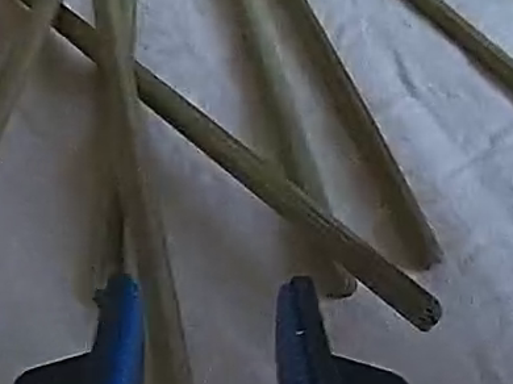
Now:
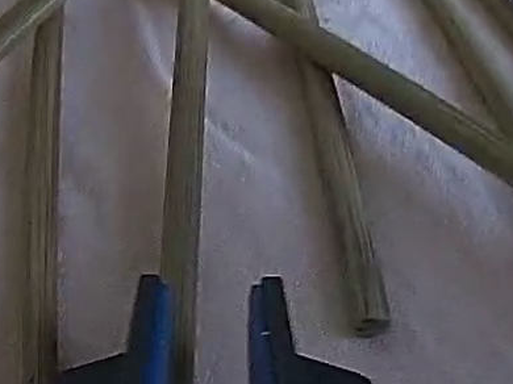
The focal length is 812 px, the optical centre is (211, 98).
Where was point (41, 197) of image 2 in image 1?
out of view
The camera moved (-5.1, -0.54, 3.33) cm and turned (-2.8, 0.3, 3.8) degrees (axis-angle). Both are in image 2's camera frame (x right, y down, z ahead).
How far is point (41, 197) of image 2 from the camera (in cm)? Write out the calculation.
Same point in image 1: out of view, so can't triangulate
Estimated depth ≈ 15.9 cm
